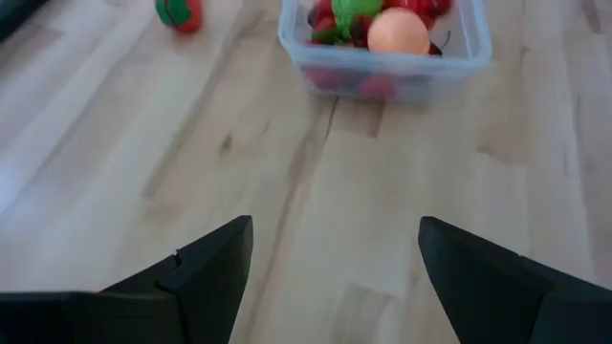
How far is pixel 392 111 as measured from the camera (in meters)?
0.295

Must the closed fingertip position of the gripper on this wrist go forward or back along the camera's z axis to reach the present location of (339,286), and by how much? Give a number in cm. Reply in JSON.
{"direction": "forward", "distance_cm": 11.2}

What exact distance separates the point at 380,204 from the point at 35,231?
0.883ft

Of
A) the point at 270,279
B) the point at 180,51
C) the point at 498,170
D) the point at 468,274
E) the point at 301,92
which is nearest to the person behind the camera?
the point at 468,274

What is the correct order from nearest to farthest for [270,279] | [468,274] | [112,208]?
[468,274] < [270,279] < [112,208]

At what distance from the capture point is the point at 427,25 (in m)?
0.299

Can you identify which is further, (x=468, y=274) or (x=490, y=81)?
(x=490, y=81)

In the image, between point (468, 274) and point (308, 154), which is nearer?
point (468, 274)

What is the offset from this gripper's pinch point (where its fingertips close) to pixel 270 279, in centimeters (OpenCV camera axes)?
(-3.8, 5.6, 11.4)

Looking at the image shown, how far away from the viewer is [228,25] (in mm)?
347

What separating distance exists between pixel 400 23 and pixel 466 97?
0.336 ft

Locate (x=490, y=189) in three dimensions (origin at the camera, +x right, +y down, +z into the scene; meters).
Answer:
(0.153, 0.012, 0.259)

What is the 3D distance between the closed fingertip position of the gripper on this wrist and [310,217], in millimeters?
137

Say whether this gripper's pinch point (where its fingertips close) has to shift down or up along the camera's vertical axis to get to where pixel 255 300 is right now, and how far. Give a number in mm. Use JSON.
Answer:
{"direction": "down", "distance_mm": 69}

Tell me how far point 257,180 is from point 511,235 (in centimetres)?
20.7

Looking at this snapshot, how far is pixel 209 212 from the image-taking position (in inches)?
9.68

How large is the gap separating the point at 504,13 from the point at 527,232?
275 mm

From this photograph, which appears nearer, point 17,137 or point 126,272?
point 126,272

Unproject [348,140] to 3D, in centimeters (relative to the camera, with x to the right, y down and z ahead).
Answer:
(3.6, -3.1, 27.9)

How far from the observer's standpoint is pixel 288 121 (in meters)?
0.287

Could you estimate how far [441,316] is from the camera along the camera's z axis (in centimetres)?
21.4

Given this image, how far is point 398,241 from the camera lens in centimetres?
23.8

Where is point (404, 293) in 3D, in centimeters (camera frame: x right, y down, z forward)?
(6.8, 8.5, 22.0)

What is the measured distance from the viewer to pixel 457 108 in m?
0.298

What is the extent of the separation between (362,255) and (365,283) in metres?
0.020

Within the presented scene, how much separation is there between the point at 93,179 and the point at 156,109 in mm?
82

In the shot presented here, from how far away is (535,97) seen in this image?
0.306 metres
